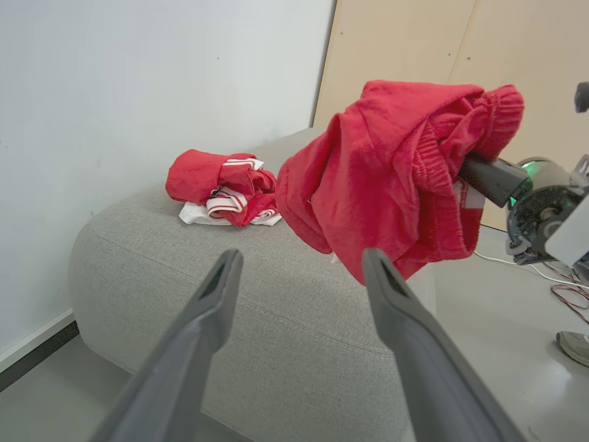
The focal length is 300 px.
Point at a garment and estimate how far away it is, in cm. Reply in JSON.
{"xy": [224, 183], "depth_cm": 44.9}
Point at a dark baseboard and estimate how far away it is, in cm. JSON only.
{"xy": [31, 360], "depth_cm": 55.4}
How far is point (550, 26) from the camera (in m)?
1.091
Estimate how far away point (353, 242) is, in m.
0.214
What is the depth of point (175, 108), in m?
0.708
